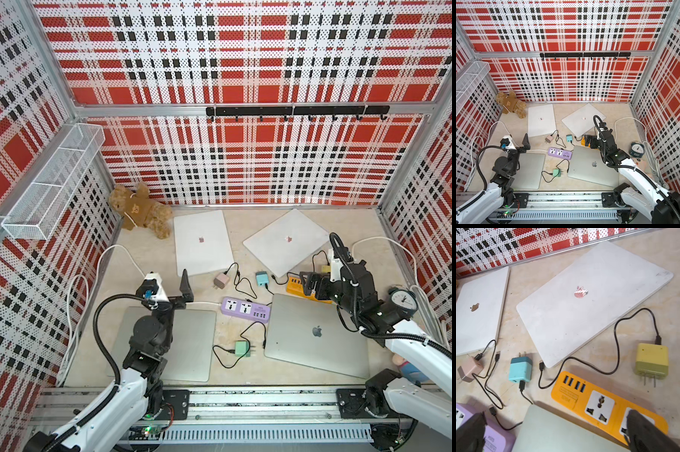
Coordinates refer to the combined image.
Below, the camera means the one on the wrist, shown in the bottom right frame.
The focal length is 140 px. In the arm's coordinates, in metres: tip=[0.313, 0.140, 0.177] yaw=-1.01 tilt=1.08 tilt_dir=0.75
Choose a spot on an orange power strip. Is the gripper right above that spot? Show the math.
Orange power strip: pixel (571, 391)
Spot straight below the gripper: (588, 436)
Offset right in the image ~ -0.017 m
Offset up in the image ~ 0.059 m
Image right, in the arm's axes = (cos(yaw), sin(yaw)) = (cos(-1.01), sin(-1.01)) = (0.532, -0.847)
Image up, in the arm's axes = (-sin(yaw), cos(yaw)) = (0.847, 0.532)
Move = offset right * image right + offset up * image up = -0.017 * (0.532, -0.847) + 0.059 * (0.847, 0.532) = (0.041, 0.046) m
New position = tip + move = (0.313, 0.140) + (0.041, 0.046) = (0.354, 0.186) m
Distance to move = sqrt(0.041**2 + 0.046**2) = 0.062 m
Lined up (within 0.02 m)? 0.062 >= 0.02, so no
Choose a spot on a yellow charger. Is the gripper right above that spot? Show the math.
Yellow charger: pixel (651, 360)
Spot straight below the gripper: (588, 436)
Offset right in the image ~ 0.110 m
Offset up in the image ~ 0.092 m
Image right, in the arm's axes = (cos(yaw), sin(yaw)) = (cos(-1.01), sin(-1.01)) = (0.532, -0.847)
Image up, in the arm's axes = (-sin(yaw), cos(yaw)) = (0.847, 0.532)
Move = offset right * image right + offset up * image up = 0.110 * (0.532, -0.847) + 0.092 * (0.847, 0.532) = (0.136, -0.044) m
New position = tip + move = (0.313, 0.140) + (0.136, -0.044) = (0.449, 0.096) m
Distance to move = sqrt(0.136**2 + (-0.044)**2) = 0.143 m
Lined up (within 0.02 m)? 0.143 >= 0.02, so no
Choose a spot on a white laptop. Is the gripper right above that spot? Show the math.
White laptop: pixel (587, 304)
Spot straight below the gripper: (588, 436)
Offset right in the image ~ 0.029 m
Offset up in the image ~ 0.239 m
Image right, in the arm's axes = (cos(yaw), sin(yaw)) = (cos(-1.01), sin(-1.01)) = (0.532, -0.847)
Image up, in the arm's axes = (-sin(yaw), cos(yaw)) = (0.847, 0.532)
Move = offset right * image right + offset up * image up = 0.029 * (0.532, -0.847) + 0.239 * (0.847, 0.532) = (0.218, 0.103) m
New position = tip + move = (0.313, 0.140) + (0.218, 0.103) = (0.531, 0.243) m
Distance to move = sqrt(0.218**2 + 0.103**2) = 0.241 m
Lined up (within 0.02 m)? 0.241 >= 0.02, so no
